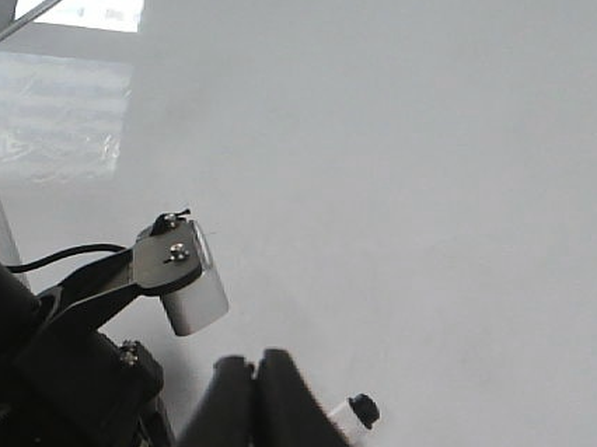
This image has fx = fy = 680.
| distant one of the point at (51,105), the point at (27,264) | The point at (51,105) |
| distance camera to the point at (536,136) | 15.1 inches |
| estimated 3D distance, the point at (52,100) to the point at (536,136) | 17.7 inches |
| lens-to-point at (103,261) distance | 11.8 inches |
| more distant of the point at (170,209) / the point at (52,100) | The point at (52,100) |
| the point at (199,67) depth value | 22.2 inches |
